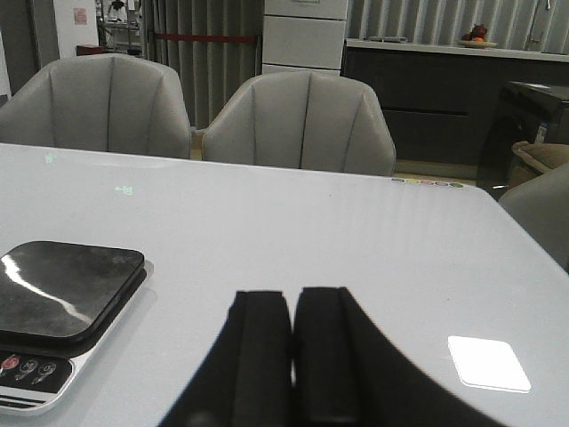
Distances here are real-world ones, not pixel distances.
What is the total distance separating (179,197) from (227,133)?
42.6 centimetres

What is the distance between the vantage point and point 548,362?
39.4 centimetres

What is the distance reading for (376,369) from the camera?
0.082 m

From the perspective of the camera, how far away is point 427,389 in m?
0.076

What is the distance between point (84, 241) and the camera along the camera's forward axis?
0.548m

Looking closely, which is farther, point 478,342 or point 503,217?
point 503,217

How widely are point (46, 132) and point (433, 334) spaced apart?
107.4 cm

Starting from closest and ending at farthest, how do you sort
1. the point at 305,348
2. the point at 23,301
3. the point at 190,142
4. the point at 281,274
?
the point at 305,348 → the point at 23,301 → the point at 281,274 → the point at 190,142

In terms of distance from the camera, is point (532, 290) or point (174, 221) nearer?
point (532, 290)

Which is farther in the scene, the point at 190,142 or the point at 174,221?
the point at 190,142

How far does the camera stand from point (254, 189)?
755 mm

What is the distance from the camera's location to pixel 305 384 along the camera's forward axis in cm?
8.5

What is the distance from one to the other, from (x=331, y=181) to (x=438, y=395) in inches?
29.59

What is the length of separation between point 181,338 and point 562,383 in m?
0.327

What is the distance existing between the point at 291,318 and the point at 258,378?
354 millimetres

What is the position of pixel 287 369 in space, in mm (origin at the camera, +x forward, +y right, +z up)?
(89, 1, -34)

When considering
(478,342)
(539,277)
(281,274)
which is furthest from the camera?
(539,277)

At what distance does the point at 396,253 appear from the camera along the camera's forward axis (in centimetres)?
56.9

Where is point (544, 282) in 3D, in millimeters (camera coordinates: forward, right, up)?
(525, 312, -94)

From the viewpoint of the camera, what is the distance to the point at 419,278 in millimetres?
514

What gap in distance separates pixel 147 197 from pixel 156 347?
14.07 inches

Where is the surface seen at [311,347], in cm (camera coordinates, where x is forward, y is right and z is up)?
(9.6, 0.6, -3.2)

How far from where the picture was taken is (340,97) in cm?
111.4
